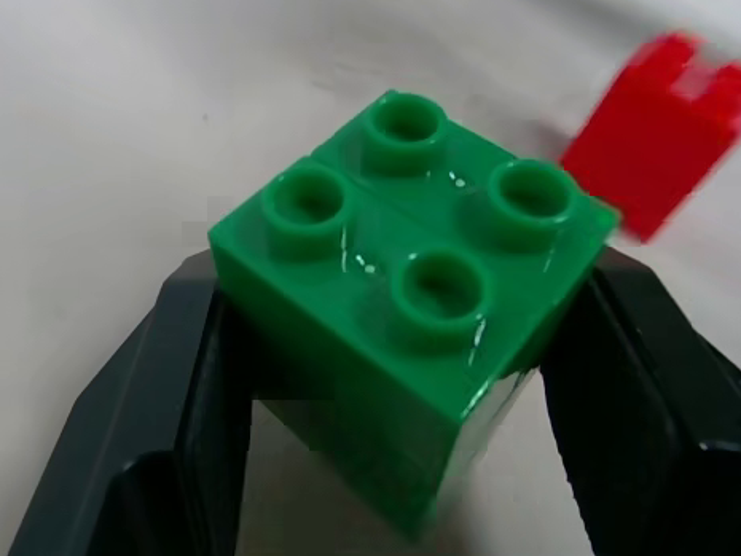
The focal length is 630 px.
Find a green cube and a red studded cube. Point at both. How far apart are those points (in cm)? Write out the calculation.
Green cube: at (407, 268), depth ≈ 6.8 cm
Red studded cube: at (673, 113), depth ≈ 14.0 cm
Gap in the image plane ≈ 7.4 cm
Depth gap = 14.0 − 6.8 = 7.2 cm
Straight-line distance = √(gap in the image plane² + depth gap²) = √(7.4² + 7.2²) = 10.3 cm
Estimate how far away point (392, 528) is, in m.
0.09
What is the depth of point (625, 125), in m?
0.15
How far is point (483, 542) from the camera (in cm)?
8.9
